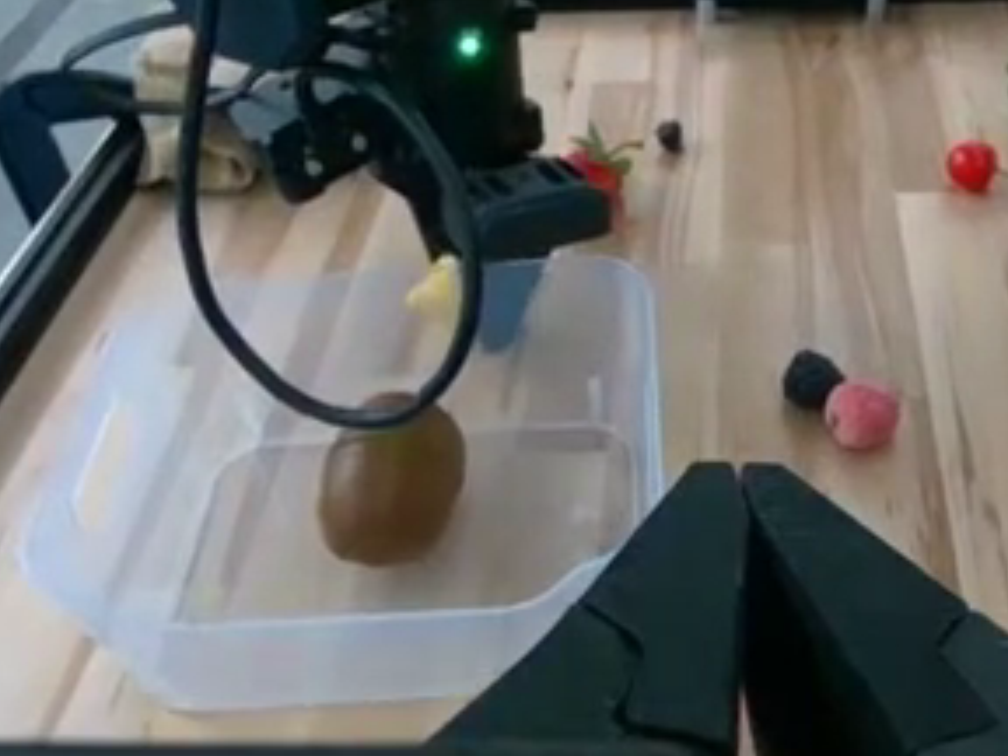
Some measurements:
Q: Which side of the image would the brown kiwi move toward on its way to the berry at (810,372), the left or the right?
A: right
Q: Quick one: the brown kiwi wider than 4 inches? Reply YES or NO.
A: NO
